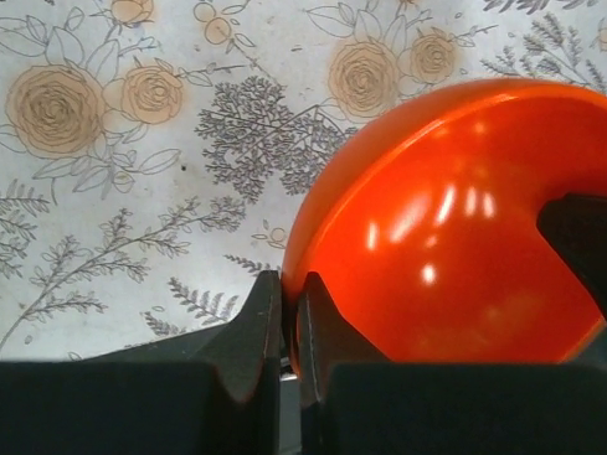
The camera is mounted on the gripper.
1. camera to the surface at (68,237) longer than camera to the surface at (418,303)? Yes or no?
Yes
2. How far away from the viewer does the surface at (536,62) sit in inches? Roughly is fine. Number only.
12
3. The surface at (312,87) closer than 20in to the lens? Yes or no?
Yes
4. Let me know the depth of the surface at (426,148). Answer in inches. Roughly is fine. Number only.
6
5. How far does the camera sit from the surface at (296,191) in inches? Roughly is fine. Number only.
11
